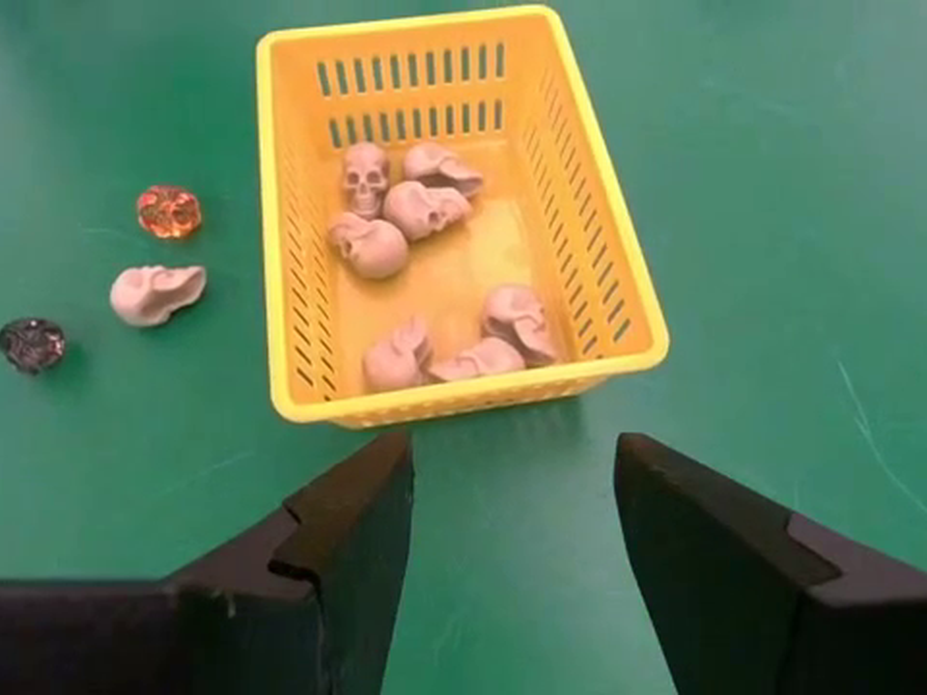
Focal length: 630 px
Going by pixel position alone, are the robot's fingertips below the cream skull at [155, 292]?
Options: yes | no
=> yes
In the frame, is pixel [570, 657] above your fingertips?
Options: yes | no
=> no
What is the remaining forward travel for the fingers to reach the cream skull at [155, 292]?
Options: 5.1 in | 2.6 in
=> 5.1 in
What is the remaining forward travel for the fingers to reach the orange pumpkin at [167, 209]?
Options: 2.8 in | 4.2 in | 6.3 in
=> 6.3 in
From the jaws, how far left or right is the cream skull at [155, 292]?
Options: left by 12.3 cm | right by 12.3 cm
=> left by 12.3 cm
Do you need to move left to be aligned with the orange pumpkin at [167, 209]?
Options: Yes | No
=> Yes
